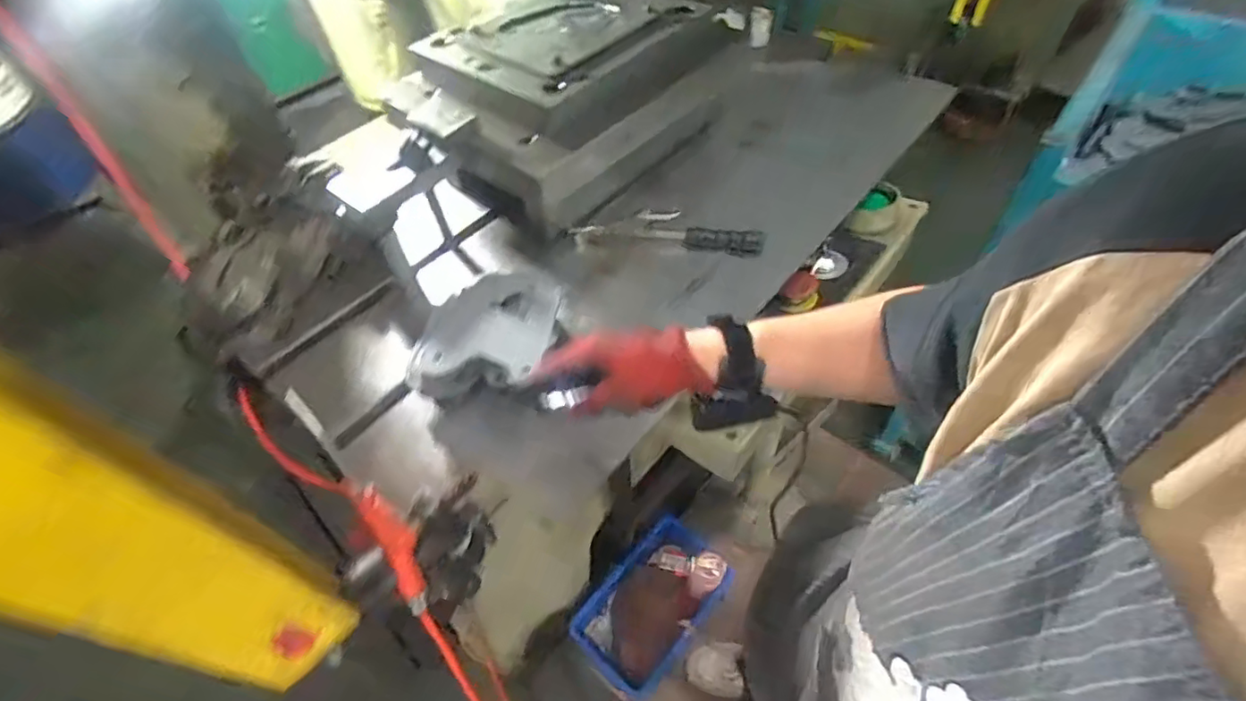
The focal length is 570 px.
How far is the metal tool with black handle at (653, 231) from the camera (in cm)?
77.7
